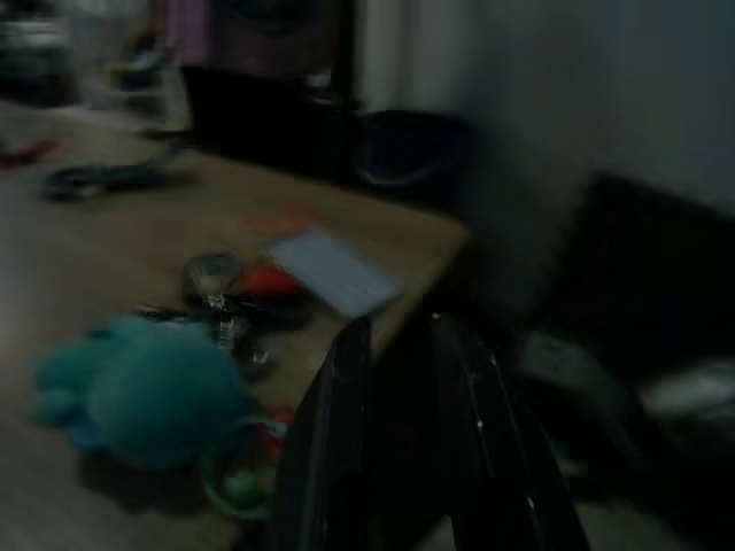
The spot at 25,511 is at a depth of 8 inches.
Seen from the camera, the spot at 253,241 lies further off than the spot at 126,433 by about 8 inches.
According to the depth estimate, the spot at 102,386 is 8 inches from the camera.
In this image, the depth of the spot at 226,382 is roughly 9 inches.
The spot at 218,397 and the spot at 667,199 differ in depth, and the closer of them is the spot at 218,397.
